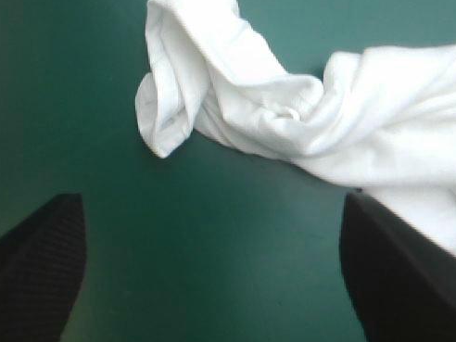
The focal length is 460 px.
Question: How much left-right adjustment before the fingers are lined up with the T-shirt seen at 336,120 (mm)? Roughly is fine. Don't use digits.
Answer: Right seventy-one millimetres.

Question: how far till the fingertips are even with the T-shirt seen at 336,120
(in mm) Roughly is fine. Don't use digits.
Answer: One hundred forty millimetres.

